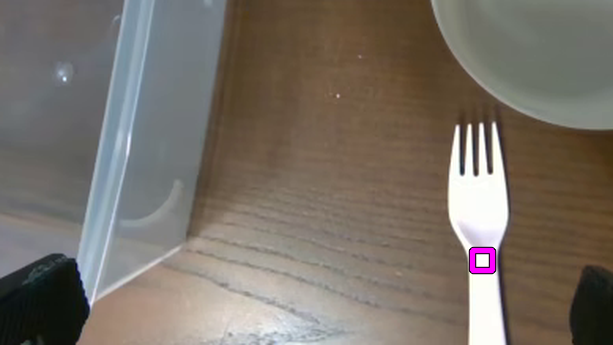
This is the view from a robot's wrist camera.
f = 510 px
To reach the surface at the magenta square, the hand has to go right.
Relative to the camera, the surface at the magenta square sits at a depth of 227 mm.
